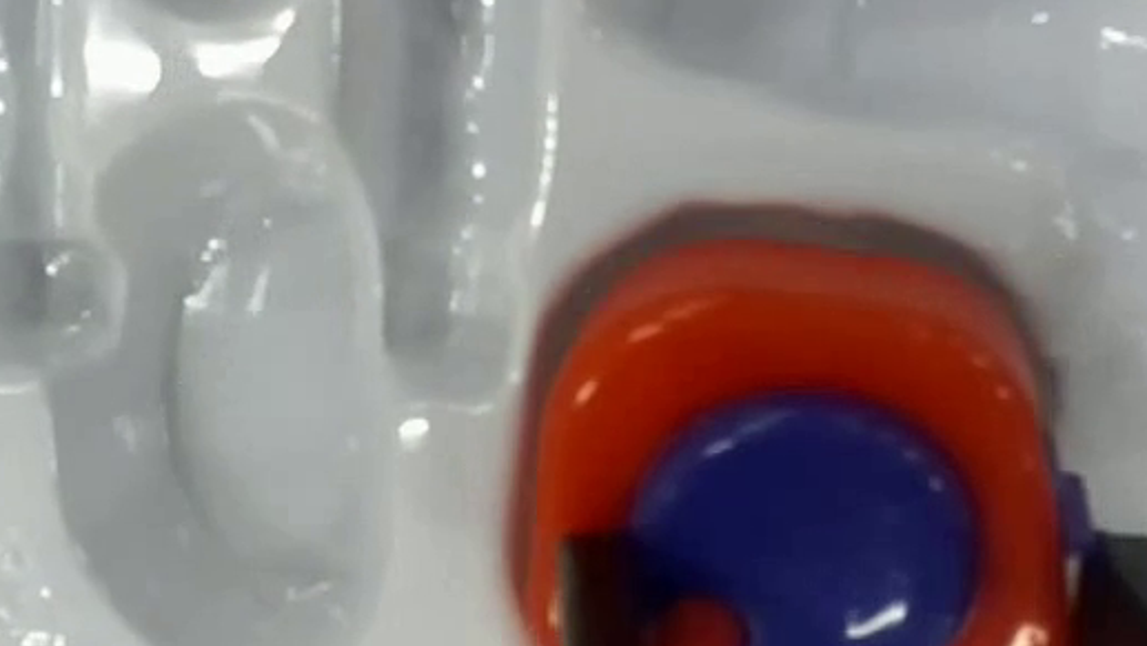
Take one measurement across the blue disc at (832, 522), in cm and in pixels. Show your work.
Actual size ≈ 2.5 cm
Edge pixels: (739, 619), (917, 436)
Size in pixels = sqrt((917 - 739)^2 + (619 - 436)^2) = 255 px
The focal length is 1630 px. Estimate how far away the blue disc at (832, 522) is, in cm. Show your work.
Depth = focal length * actual size / size in pixels = 1630 * 2.5 / 255 = 16.0 cm
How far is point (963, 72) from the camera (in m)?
0.178
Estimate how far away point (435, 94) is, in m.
0.181
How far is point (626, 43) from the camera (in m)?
0.174
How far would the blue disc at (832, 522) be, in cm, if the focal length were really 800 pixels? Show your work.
Depth = focal length * actual size / size in pixels = 800 * 2.5 / 255 = 7.8 cm
